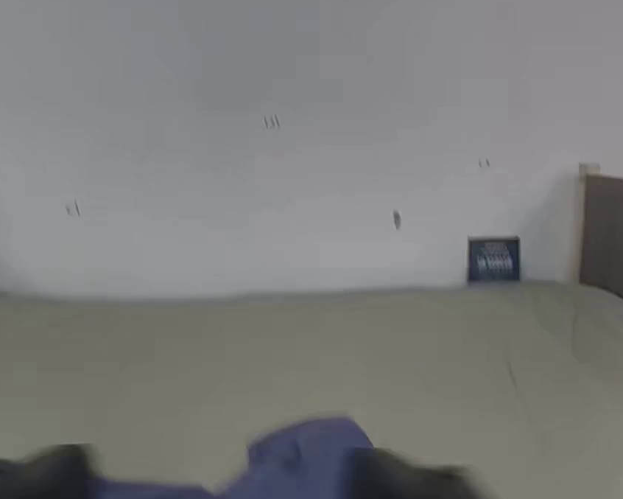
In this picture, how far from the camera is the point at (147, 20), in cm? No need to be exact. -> 105 cm
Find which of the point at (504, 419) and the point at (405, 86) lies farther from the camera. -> the point at (405, 86)
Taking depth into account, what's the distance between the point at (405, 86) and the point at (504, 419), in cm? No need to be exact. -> 91 cm
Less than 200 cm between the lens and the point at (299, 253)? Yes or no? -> yes
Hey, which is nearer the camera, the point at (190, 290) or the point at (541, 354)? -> the point at (541, 354)
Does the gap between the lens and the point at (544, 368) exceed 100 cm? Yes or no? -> no
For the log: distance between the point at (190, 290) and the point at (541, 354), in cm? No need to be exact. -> 95 cm
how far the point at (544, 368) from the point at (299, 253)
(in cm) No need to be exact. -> 73 cm
